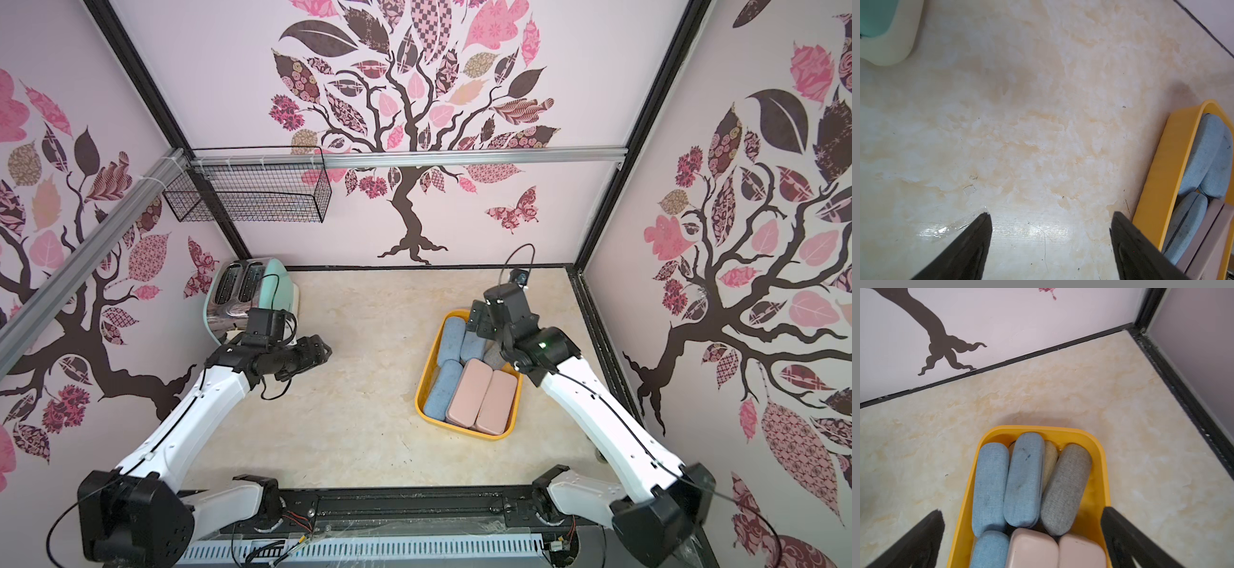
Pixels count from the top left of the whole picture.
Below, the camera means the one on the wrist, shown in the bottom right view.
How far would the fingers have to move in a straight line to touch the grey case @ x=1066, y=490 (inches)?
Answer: 8.4in
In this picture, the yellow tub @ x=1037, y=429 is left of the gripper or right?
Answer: Right
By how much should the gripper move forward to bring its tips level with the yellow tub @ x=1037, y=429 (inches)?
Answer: 9.6in
